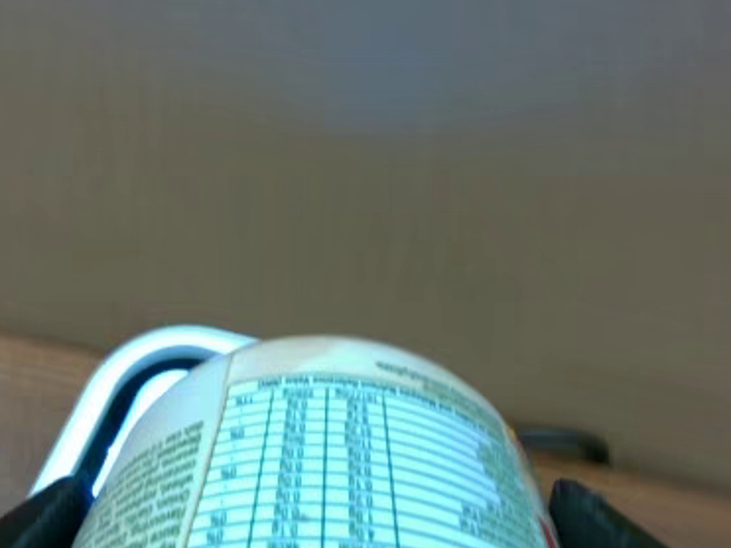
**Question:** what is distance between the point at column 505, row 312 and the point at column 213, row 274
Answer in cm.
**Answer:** The distance of the point at column 505, row 312 from the point at column 213, row 274 is about 10.2 centimetres.

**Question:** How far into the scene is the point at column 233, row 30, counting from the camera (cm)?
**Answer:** The camera sees the point at column 233, row 30 at a depth of 17.0 centimetres.

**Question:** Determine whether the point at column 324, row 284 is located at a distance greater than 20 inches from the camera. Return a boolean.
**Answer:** False

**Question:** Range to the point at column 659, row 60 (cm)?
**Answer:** The camera is separated from the point at column 659, row 60 by 16.2 centimetres.

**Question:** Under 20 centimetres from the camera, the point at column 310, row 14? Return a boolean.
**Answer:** True

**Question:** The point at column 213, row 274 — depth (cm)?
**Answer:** The estimated depth of the point at column 213, row 274 from the camera is 22.6 centimetres.

